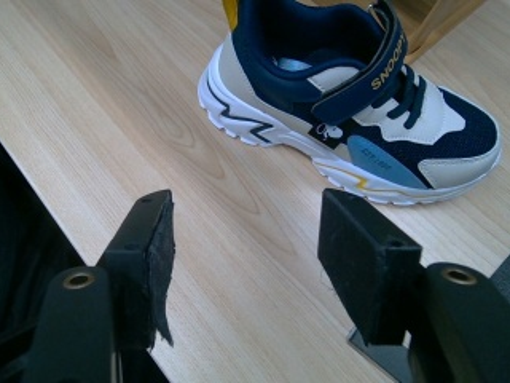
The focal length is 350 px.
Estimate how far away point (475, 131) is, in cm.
22.7
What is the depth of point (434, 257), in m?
0.246
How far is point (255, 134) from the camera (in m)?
0.270
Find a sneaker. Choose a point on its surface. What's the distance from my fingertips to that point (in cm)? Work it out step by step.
Where the fingertips would meet: pixel (246, 218), depth ≈ 11.2 cm
Sneaker: pixel (309, 86), depth ≈ 20.5 cm
Forward = object depth - fingertip depth = 20.5 - 11.2 = 9.3 cm
Right of the fingertips ≈ 4.5 cm
Down from the fingertips ≈ -7.1 cm
Total distance = √(forward² + right² + down²) = √(9.3² + 4.5² + (-7.1)²) = 12.5 cm
